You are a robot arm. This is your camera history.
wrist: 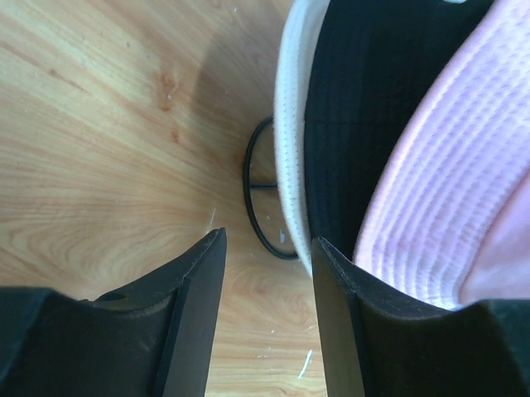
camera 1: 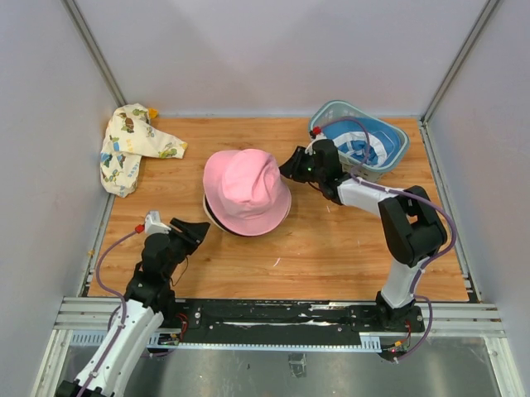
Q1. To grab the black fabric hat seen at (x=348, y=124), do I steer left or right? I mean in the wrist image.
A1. Right

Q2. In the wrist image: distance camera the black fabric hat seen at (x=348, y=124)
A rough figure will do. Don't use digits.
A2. One hundred sixty-six millimetres

